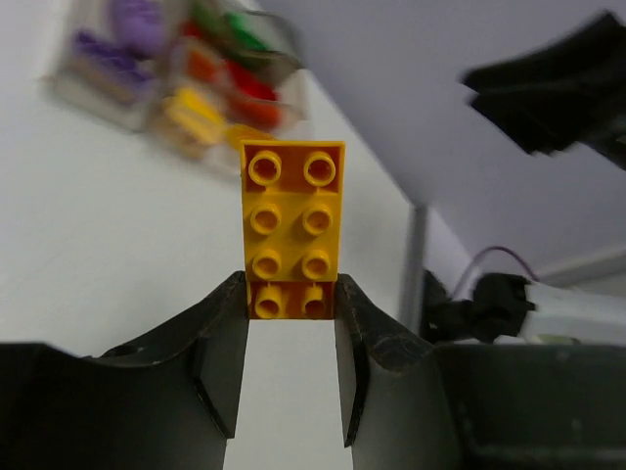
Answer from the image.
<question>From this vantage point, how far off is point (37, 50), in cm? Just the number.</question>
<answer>30.7</answer>
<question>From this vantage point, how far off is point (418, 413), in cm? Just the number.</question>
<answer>4.6</answer>
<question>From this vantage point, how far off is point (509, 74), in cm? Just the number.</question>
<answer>32.9</answer>
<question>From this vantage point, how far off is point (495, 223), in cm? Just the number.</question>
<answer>80.2</answer>
